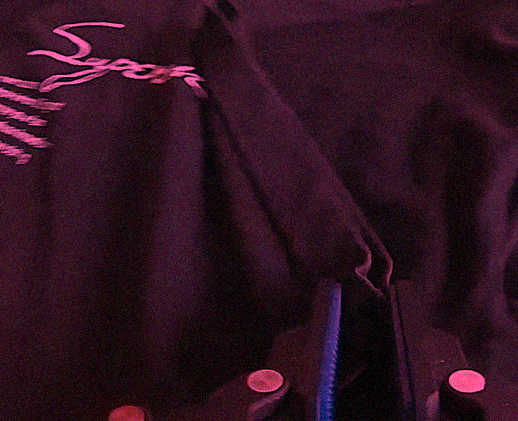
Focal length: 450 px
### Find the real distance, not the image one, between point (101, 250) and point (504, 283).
Approximately 5.8 inches.

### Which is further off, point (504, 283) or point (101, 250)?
Point (101, 250).

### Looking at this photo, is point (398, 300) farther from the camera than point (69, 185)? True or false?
False.

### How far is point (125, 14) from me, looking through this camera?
Approximately 11.0 inches.

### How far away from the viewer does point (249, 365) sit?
Approximately 5.5 inches.

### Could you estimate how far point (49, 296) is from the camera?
Approximately 6.5 inches.

